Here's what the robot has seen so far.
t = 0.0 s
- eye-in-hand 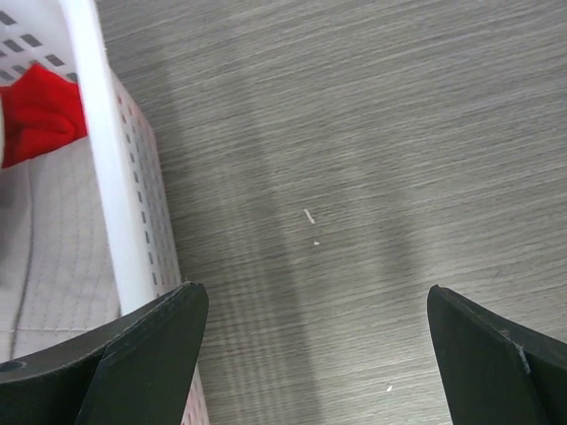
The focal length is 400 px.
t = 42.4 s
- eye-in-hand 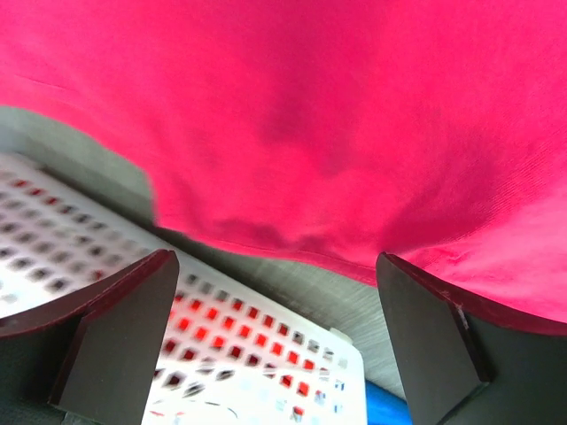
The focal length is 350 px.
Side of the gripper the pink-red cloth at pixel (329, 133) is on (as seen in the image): right
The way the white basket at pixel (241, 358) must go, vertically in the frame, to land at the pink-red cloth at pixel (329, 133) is up.
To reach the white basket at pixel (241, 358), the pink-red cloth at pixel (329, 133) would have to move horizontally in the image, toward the left.
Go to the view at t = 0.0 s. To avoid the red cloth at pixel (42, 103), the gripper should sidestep right.
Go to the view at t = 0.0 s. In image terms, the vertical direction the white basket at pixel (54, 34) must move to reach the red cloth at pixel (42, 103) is down.
